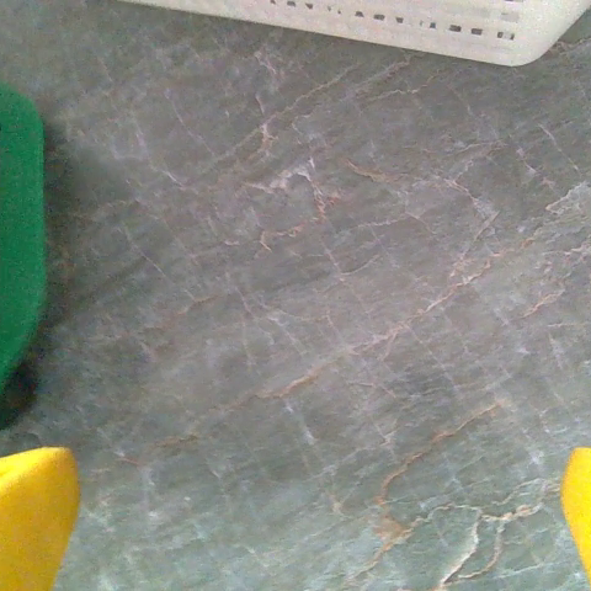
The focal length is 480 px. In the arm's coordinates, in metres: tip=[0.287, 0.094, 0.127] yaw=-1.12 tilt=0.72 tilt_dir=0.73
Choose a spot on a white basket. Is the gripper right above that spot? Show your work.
White basket: pixel (495, 31)
Spot straight below the gripper: (382, 436)
Gap right in the image ≈ 0.054 m
Gap up in the image ≈ 0.158 m
Image right, in the arm's axes = (cos(yaw), sin(yaw)) = (cos(-1.12), sin(-1.12)) = (0.436, -0.900)
Image up, in the arm's axes = (-sin(yaw), cos(yaw)) = (0.900, 0.436)
Move = gap right × image right + gap up × image up = 0.054 × (0.436, -0.900) + 0.158 × (0.900, 0.436) = (0.166, 0.020) m
Target = tip + move = (0.287, 0.094) + (0.166, 0.020) = (0.453, 0.114) m
Length of the move = √(0.166² + 0.020²) = 0.167 m
Lined up (within 0.02 m)? 0.167 ≥ 0.02, so no
